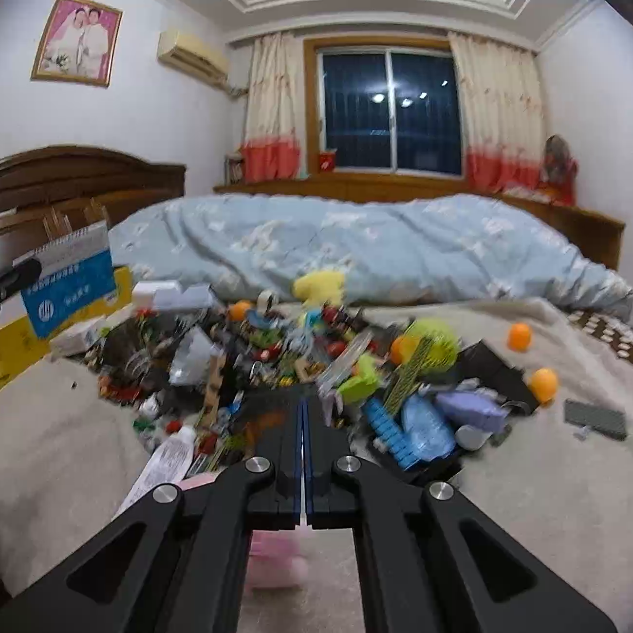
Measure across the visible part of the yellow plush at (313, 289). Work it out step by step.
Real size ≈ 9.4 cm
Edge pixels: (293, 292), (343, 286)
Size in the image = √((343 − 293)² + (292 − 286)²) = 50 px
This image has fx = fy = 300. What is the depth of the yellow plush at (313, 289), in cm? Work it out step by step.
Depth = focal length × real size / size in the image = 300 × 9.4 / 50 = 56.4 cm
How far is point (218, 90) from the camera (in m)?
2.125
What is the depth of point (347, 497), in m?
0.070
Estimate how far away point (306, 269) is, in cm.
59.2
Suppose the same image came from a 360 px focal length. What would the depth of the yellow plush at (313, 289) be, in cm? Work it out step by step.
Depth = focal length × real size / size in the image = 360 × 9.4 / 50 = 67.7 cm
